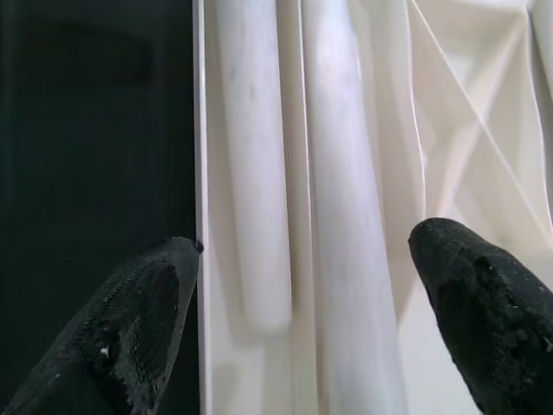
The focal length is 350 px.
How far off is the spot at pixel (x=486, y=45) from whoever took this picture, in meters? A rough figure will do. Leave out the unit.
0.24

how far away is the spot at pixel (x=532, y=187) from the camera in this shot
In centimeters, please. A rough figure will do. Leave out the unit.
24

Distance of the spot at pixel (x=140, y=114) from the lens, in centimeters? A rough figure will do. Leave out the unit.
18

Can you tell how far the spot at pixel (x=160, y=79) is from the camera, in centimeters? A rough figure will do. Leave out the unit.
19

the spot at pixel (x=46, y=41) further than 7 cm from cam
Yep

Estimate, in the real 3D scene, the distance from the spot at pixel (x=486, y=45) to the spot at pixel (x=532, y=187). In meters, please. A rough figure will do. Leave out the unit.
0.10

